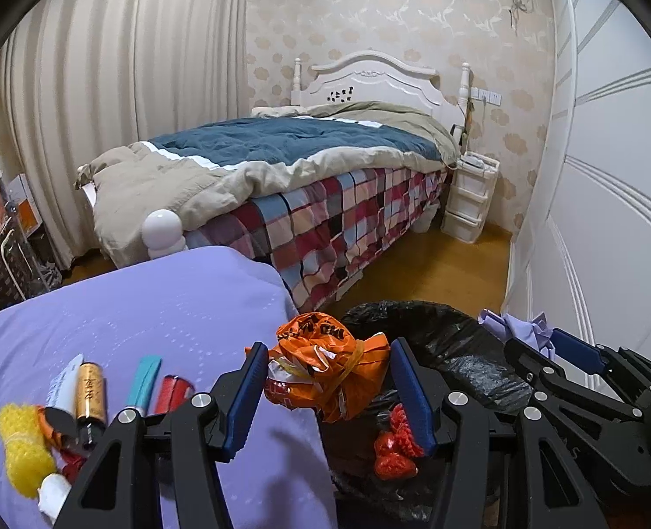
> In terms of distance from the camera, by what margin does the bed at [279, 179] exceed the teal strip at [143, 380] (metres)?
0.354
> which one closer to camera, the crumpled orange plastic bag at [325, 362] or the purple-covered table at [158, 310]?
crumpled orange plastic bag
> Does pixel [446, 82] or pixel [289, 426] sit farther from the camera?
pixel [446, 82]
> camera distance: pixel [381, 348] less than pixel [449, 151]? True or false?
true
> How far off is pixel [255, 142] from whoever took this picture (metres)?
0.705
> camera to pixel [335, 234] distance pls
Answer in metres.
0.725
> Estimate the distance from the camera to pixel [146, 236]. Answer in metres.
0.292
> Give me the direct distance from the crumpled orange plastic bag at [325, 362] to the teal strip at [143, 380]. Answer in metres.
0.149
